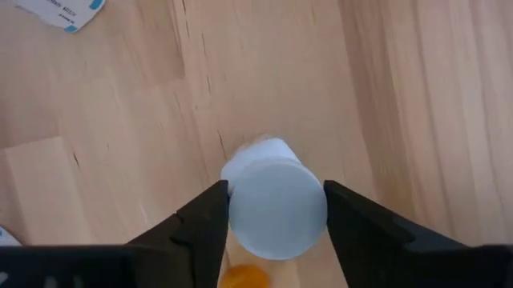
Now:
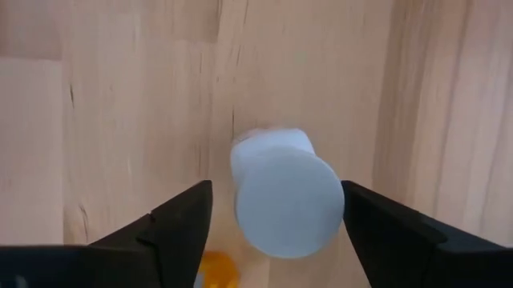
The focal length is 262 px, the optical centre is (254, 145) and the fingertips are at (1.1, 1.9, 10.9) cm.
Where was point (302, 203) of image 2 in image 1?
[286, 209]
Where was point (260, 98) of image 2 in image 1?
[240, 114]
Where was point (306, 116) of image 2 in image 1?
[288, 121]
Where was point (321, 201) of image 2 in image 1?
[303, 203]
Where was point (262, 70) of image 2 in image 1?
[234, 89]
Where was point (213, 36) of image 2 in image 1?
[181, 72]
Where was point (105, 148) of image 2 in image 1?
[117, 197]
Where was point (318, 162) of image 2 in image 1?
[296, 167]
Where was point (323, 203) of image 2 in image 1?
[305, 205]
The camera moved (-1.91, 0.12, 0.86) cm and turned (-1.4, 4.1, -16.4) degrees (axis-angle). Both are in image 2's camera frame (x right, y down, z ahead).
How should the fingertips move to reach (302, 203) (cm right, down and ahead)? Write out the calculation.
Match in image 1: (286, 209)
Lens distortion: small
Without the rotation = (286, 209) rotated by (1.4, -4.1, 16.4) degrees = (249, 206)
Parallax in x = 249 - 302 = -53 px
Pixels from centre = 249 - 254 = -5 px
Depth = (focal length * move right - pixels from centre * move ahead) / parallax = (262 * (-1.91) - (-5) * 0.86) / (-53) = (-500.42 - (-4.3)) / (-53) = -496.12 / (-53) = 9.4 cm
Right of the camera = (x - centre x) * depth / focal length = (302 - 254) * 9.4 / 262 = 1.7 cm
Down from the camera = (y - centre y) * depth / focal length = (203 - 145) * 9.4 / 262 = 2.1 cm
Offset = (right, down, depth) - fingertips = (1.7, 2.1, 9.4) - (1.1, 1.9, 10.9) = (0.6, 0.2, -1.5) cm
Between the fingers? yes
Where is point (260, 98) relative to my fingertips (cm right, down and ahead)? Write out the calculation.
Match in image 1: (240, 114)
Lens distortion: small
Without the rotation = (240, 114) rotated by (1.4, -4.1, 16.4) degrees = (232, 102)
Parallax in x = 232 - 260 = -28 px
Pixels from centre = 232 - 254 = -22 px
Depth = (focal length * move right - pixels from centre * move ahead) / parallax = (262 * (-1.91) - (-22) * 0.86) / (-28) = (-500.42 - (-18.92)) / (-28) = -481.5 / (-28) = 17.2 cm
Right of the camera = (x - centre x) * depth / focal length = (260 - 254) * 17.2 / 262 = 0.4 cm
Down from the camera = (y - centre y) * depth / focal length = (98 - 145) * 17.2 / 262 = -3.1 cm
Offset = (right, down, depth) - fingertips = (0.4, -3.1, 17.2) - (1.1, 1.9, 10.9) = (-0.7, -5.0, 6.3) cm
Between the fingers? no
